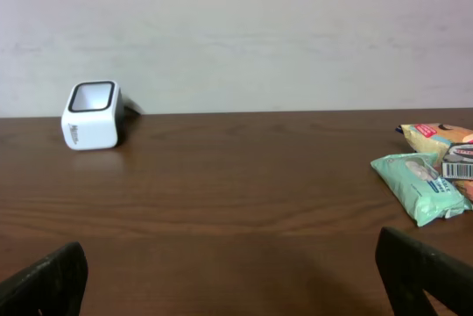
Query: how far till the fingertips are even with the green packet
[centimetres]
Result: 20.3
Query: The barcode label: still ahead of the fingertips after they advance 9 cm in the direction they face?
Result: Yep
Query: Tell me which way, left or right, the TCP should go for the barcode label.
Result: right
